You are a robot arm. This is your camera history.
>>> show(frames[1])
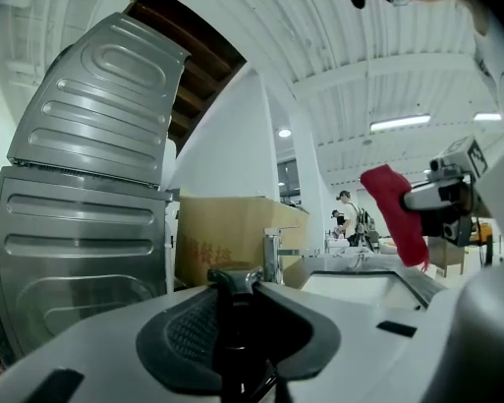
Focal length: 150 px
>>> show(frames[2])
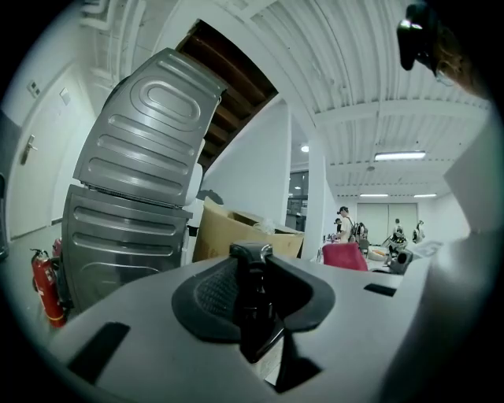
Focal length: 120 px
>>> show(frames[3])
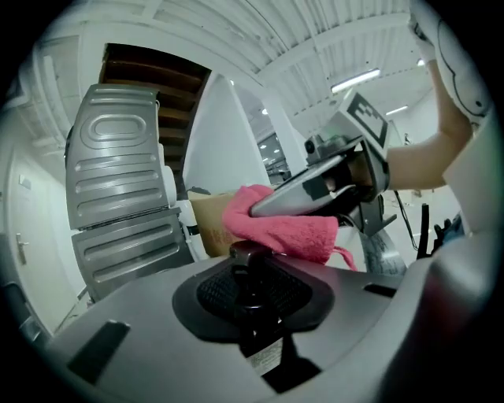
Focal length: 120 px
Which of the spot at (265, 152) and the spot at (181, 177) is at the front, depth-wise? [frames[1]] spot at (265, 152)
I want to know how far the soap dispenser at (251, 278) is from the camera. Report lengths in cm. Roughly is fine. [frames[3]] 9
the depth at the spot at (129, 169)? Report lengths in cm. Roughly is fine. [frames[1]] 35
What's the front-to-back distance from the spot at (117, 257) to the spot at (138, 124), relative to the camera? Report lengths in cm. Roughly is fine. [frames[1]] 9
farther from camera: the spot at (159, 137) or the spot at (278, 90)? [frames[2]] spot at (278, 90)
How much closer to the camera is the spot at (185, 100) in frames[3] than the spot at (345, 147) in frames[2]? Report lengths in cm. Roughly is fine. 91
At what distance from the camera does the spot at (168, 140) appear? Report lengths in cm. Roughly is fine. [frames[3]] 142
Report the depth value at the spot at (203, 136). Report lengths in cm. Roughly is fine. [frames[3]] 155
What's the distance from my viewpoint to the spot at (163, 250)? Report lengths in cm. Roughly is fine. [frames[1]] 41
